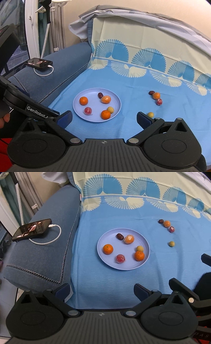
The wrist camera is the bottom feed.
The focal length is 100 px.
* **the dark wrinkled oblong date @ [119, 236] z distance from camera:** 38.6 cm
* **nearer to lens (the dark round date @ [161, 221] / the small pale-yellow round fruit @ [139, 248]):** The small pale-yellow round fruit
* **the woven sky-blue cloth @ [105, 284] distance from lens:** 30.8 cm
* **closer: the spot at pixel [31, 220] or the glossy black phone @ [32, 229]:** The glossy black phone @ [32, 229]
